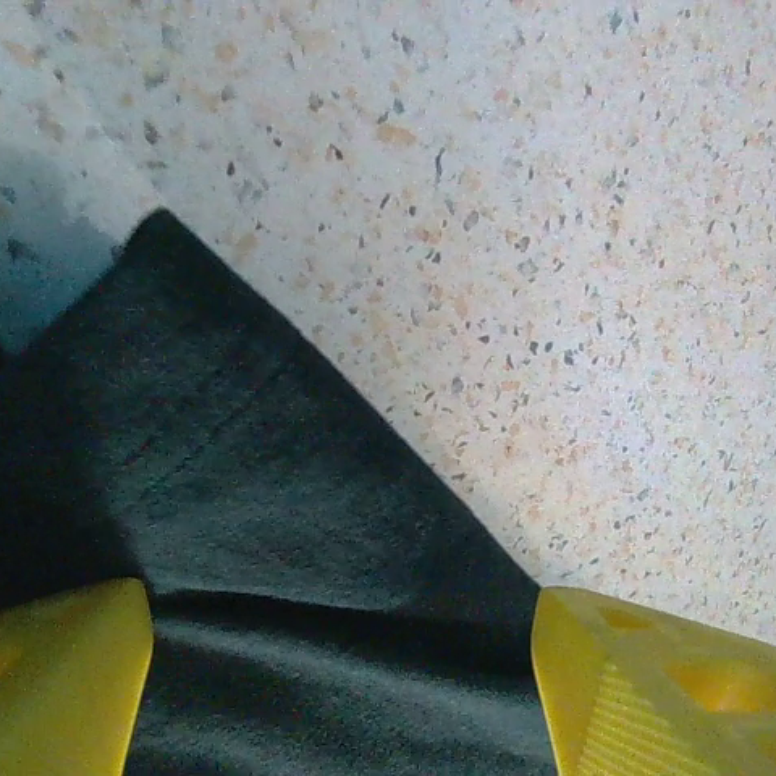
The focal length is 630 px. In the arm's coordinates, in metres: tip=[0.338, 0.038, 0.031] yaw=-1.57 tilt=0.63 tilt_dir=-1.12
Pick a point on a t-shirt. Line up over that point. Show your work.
T-shirt: pixel (251, 485)
Where the gripper would land: (281, 566)
Gap right in the image ≈ -0.006 m
Gap up in the image ≈ 0.017 m
Image right, in the arm's axes = (cos(yaw), sin(yaw)) = (cos(-1.57), sin(-1.57)) = (0.001, -1.000)
Image up, in the arm's axes = (-sin(yaw), cos(yaw)) = (1.000, 0.001)
Move = gap right · image right + gap up · image up = -0.006 · (0.001, -1.000) + 0.017 · (1.000, 0.001) = (0.017, 0.006) m
New position = tip + move = (0.338, 0.038) + (0.017, 0.006) = (0.355, 0.044) m
Length of the move = √(0.017² + 0.006²) = 0.018 m
Already lined up (within 0.02 m)? 0.018 < 0.02, so yes
